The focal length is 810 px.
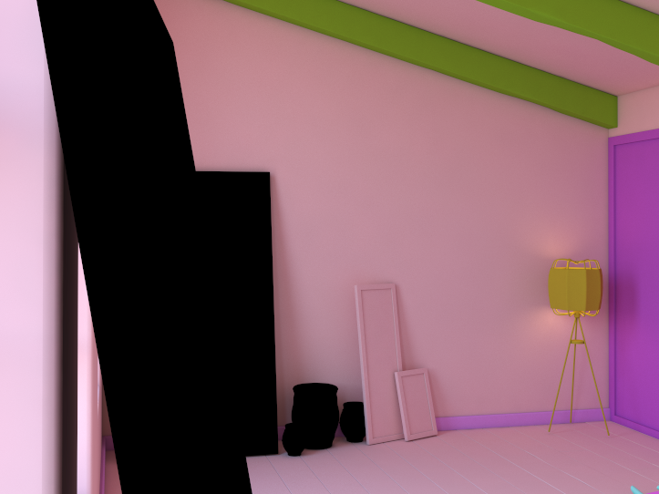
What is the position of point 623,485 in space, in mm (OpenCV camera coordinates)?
(1998, 1617, 5632)

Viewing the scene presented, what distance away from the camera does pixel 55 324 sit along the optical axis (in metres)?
1.08

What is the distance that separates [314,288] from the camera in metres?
6.76

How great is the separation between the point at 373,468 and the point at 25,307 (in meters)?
5.18

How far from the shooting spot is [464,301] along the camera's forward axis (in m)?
7.12

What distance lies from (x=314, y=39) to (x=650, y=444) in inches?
169

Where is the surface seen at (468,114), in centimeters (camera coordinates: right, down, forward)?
(121, -116, 708)

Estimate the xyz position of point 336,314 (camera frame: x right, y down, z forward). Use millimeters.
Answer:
(60, 568, 6812)

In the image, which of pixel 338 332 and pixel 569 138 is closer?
pixel 338 332

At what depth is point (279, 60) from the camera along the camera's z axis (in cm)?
663

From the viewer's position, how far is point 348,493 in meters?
5.38

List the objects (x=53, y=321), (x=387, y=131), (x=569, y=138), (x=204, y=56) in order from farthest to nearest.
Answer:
(x=569, y=138) → (x=387, y=131) → (x=204, y=56) → (x=53, y=321)

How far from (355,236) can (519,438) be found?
2.15m

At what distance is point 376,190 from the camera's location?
22.6ft

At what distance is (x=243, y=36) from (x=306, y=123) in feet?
2.89

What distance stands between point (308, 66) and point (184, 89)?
1.05m

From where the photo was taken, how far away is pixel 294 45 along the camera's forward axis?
666cm

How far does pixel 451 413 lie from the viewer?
7107 mm

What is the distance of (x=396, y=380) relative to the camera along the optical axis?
266 inches

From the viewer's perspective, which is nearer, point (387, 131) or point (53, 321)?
point (53, 321)

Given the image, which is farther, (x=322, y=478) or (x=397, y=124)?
(x=397, y=124)

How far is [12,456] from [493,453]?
18.8ft

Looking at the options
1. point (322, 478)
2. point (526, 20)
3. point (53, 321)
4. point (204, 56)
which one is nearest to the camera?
point (53, 321)
